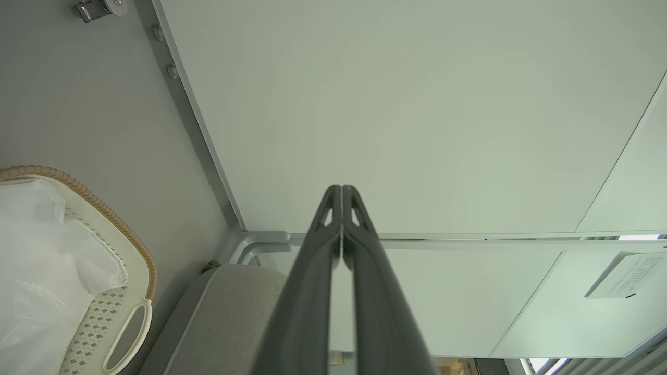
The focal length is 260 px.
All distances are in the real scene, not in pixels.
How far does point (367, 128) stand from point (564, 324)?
4.381 feet

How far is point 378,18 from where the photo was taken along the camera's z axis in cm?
51.3

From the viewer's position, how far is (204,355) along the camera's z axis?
50.8 centimetres

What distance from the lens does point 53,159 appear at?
1.293 ft

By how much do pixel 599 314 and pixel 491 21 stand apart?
1.36m

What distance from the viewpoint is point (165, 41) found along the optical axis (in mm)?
638

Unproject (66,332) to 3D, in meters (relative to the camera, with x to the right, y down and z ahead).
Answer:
(-0.407, 0.233, 0.356)

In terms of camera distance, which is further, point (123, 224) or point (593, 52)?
point (593, 52)

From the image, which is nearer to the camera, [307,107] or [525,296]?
[307,107]

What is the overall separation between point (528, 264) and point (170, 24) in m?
1.30

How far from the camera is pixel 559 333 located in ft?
3.80

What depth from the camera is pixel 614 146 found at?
0.61 m

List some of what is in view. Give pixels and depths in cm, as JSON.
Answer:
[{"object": "pale wall panel", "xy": [417, 103], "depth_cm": 60.8}]

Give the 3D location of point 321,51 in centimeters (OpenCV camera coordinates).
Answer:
(-2.9, -28.4, 56.0)

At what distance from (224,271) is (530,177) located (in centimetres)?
87.4

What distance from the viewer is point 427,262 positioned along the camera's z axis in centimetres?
94.9

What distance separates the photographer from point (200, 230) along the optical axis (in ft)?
2.58

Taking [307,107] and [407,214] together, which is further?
[407,214]
